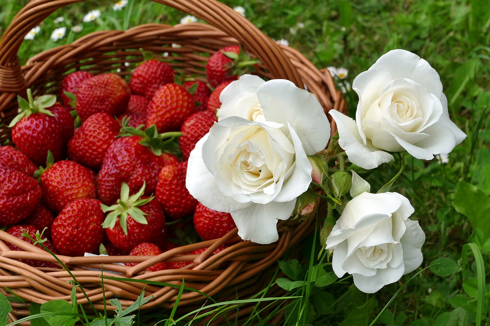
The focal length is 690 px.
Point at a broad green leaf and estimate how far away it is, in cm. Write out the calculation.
Location: (444, 266)
Edges: (430, 268), (457, 266)
Size in pixels = √((457 - 430)² + (268 - 266)²) = 27 px
True size ≈ 1.6 cm
Distance from the camera = focal length × true size / size in pixels = 690 × 1.6 / 27 = 40.9 cm
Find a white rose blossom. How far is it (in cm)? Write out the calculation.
Location: (259, 156)
Edges: (231, 214), (293, 84)
Size in pixels = √((293 - 231)² + (214 - 84)²) = 144 px
True size ≈ 6.5 cm
Distance from the camera = focal length × true size / size in pixels = 690 × 6.5 / 144 = 31.1 cm
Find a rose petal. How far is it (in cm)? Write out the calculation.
Location: (207, 184)
Edges: (190, 154), (225, 211)
Size in pixels = √((225 - 190)² + (211 - 154)²) = 67 px
True size ≈ 3.1 cm
Distance from the camera = focal length × true size / size in pixels = 690 × 3.1 / 67 = 31.9 cm
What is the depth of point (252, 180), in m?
0.311
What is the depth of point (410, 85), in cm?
31.8
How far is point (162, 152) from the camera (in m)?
0.416
